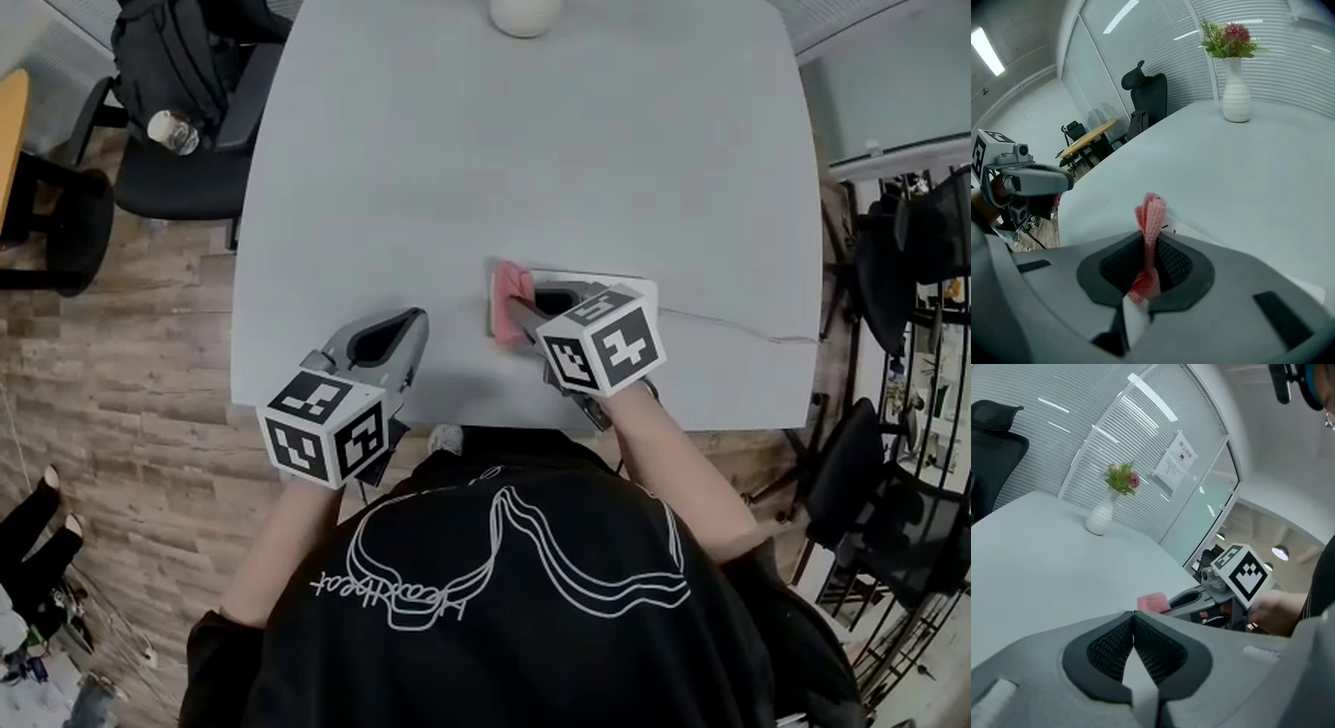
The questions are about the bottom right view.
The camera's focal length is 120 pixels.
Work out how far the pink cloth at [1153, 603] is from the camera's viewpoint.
Around 19.8 centimeters.
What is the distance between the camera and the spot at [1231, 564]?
15.9 centimeters from the camera.
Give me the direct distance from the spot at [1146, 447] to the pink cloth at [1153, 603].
Roughly 109.2 centimeters.
